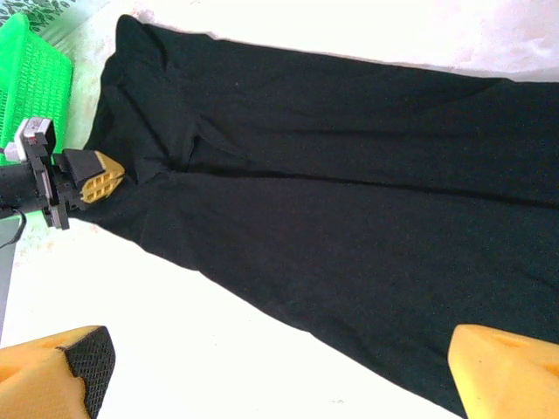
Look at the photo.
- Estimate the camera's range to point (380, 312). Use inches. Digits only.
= 10.2
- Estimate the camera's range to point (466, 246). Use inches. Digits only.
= 9.1
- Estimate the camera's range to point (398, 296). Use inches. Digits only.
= 9.9
